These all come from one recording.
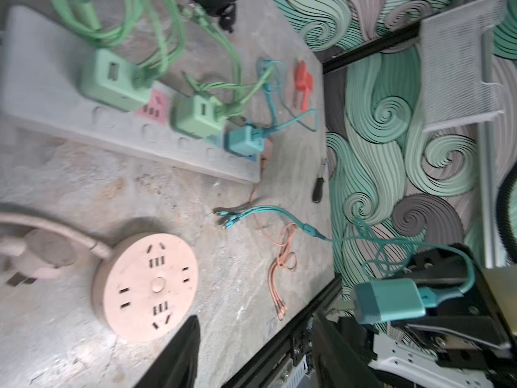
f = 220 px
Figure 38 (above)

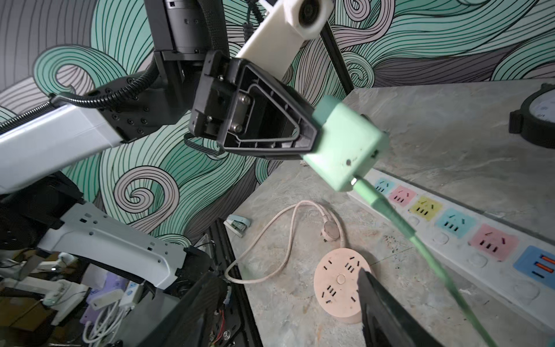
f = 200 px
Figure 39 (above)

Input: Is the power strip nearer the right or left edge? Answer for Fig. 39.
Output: Right
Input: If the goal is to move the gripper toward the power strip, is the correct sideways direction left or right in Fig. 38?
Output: Left
